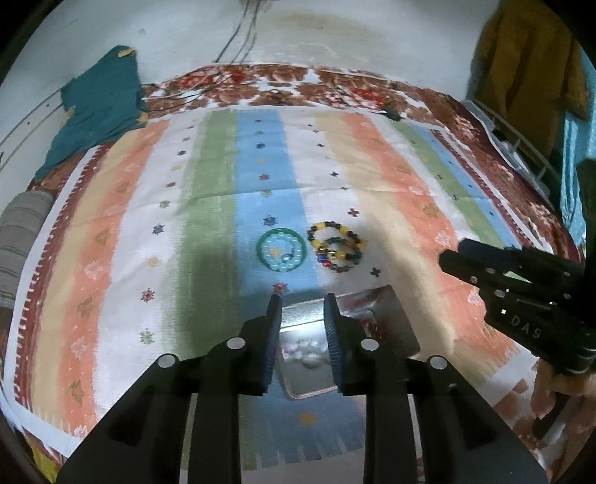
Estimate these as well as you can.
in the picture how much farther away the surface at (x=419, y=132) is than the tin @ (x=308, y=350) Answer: Approx. 429 millimeters.
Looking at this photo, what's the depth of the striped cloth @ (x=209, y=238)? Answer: Approx. 326 millimeters.
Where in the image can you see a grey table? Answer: This image doesn't seem to have a grey table in it.
